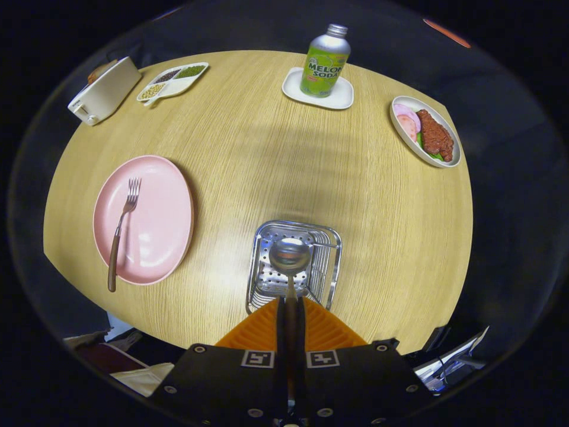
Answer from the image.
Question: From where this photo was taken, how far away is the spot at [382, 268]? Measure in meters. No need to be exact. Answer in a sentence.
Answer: That's 0.26 m.

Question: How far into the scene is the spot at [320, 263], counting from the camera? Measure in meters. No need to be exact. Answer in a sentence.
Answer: I'd estimate 0.25 m.

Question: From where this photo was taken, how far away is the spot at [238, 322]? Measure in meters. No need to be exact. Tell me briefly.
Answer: 0.24 m.

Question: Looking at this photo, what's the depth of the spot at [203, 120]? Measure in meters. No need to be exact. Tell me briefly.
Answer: About 0.28 m from the camera.

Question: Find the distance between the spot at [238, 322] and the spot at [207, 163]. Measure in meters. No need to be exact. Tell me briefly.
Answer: Looks like 0.28 m.

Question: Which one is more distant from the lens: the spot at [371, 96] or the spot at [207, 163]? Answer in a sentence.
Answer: The spot at [371, 96], it's more distant.

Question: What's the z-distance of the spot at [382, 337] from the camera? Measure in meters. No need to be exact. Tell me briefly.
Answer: Depth: 0.24 m.

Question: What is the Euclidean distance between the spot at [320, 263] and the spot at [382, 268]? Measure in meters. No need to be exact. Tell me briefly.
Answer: 0.11 m

